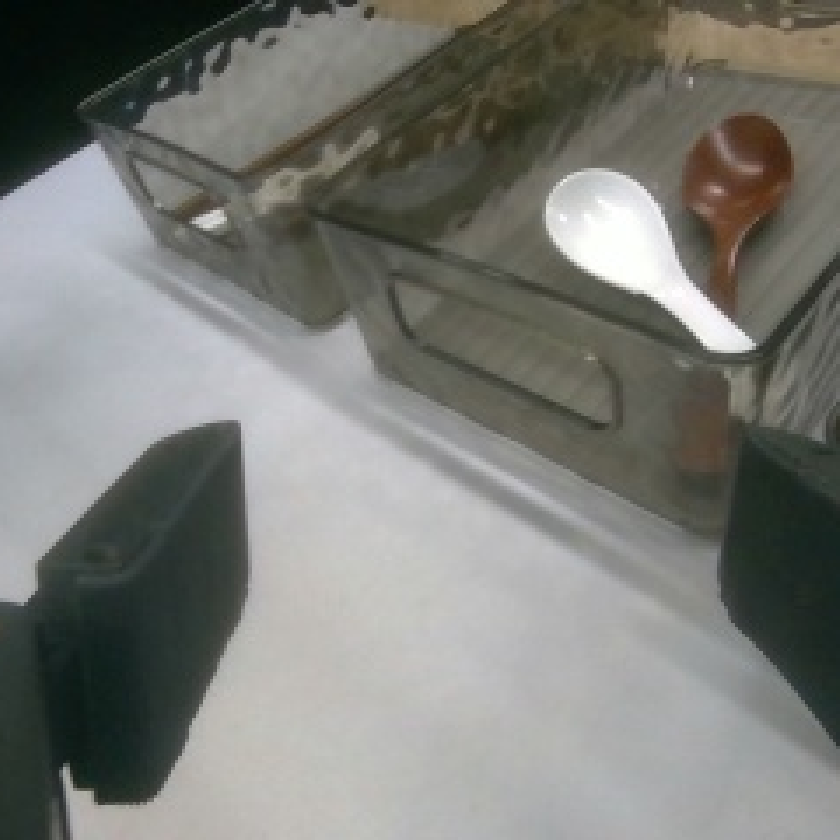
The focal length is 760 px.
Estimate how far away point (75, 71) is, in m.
0.753
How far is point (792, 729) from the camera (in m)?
0.183
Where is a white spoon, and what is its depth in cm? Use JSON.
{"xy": [603, 218], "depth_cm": 29.7}
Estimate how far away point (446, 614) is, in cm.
22.5
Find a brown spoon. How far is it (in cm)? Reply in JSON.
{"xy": [740, 166], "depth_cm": 29.7}
